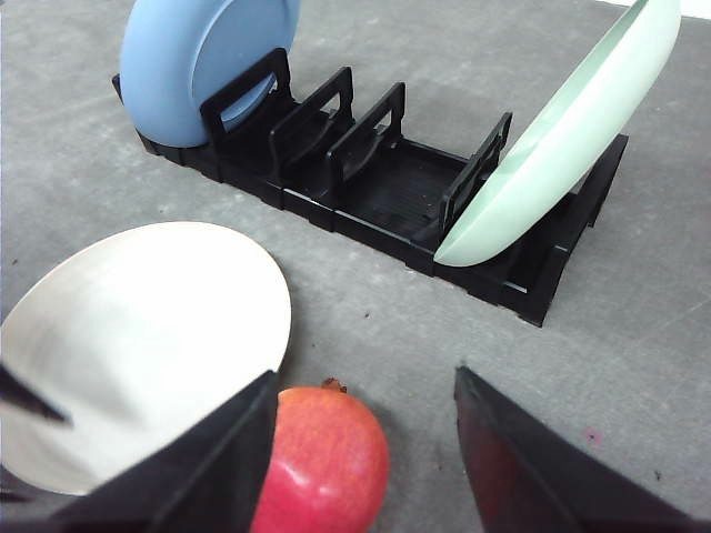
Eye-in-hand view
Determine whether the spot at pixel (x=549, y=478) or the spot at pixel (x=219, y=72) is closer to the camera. the spot at pixel (x=549, y=478)
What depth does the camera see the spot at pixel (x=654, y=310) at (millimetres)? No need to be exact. 342 millimeters
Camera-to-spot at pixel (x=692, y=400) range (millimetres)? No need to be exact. 302 millimeters
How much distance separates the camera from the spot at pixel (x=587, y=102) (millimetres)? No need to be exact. 215 millimeters
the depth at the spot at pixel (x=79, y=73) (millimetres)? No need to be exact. 595 millimeters
